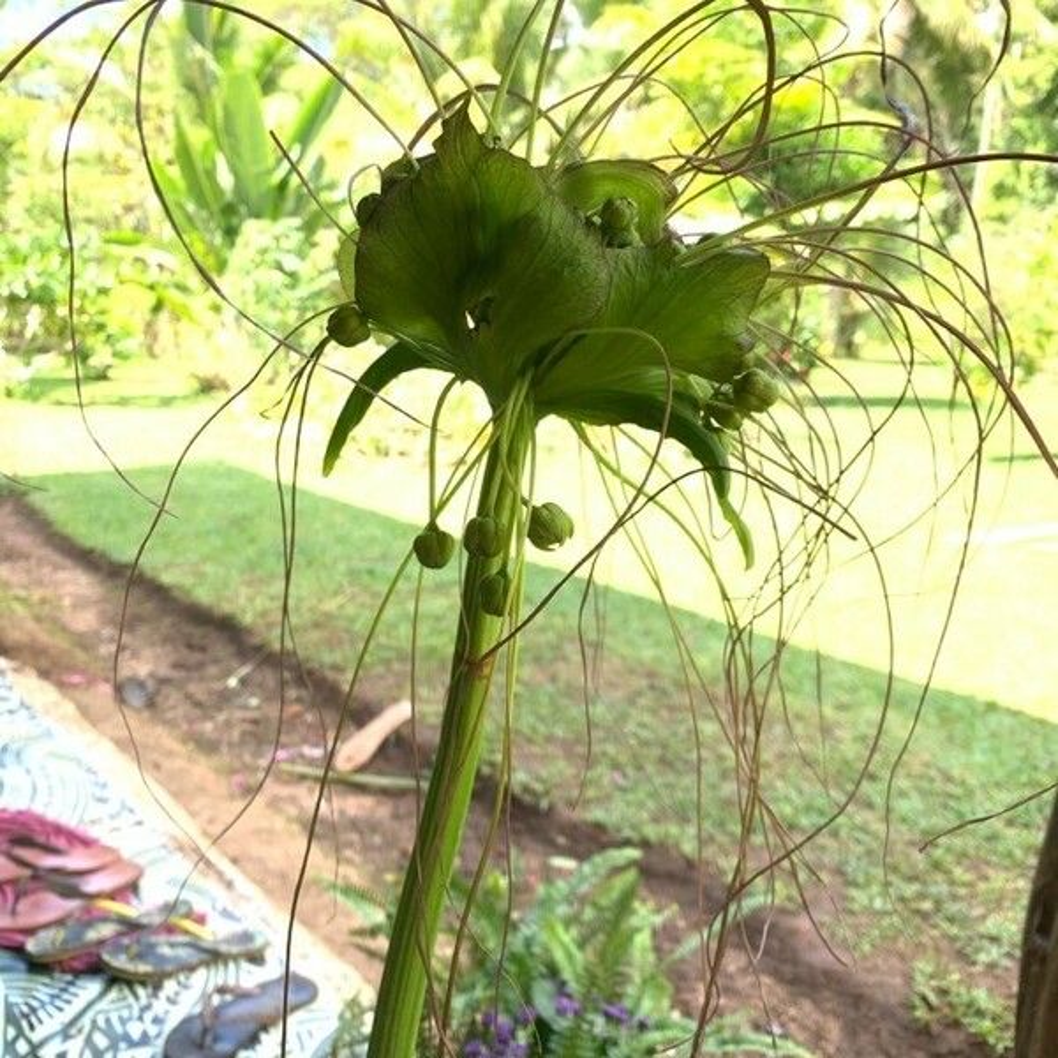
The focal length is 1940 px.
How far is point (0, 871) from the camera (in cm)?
270.7
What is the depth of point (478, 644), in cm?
97.6
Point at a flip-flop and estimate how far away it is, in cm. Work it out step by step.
Location: (103, 930)
Edge pixels: (25, 949), (189, 908)
Apparent size = sqrt((189 - 25)^2 + (949 - 908)^2) = 169 px
Real size: about 22.1 cm
Depth = focal length * real size / apparent size = 1940 * 22.1 / 169 = 253.7 cm
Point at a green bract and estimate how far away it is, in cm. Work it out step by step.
Location: (551, 290)
Edge pixels: (360, 230), (745, 353)
Apparent size = sqrt((745 - 360)^2 + (353 - 230)^2) = 404 px
Real size: about 18.8 cm
Depth = focal length * real size / apparent size = 1940 * 18.8 / 404 = 90.3 cm
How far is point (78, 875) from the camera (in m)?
2.75
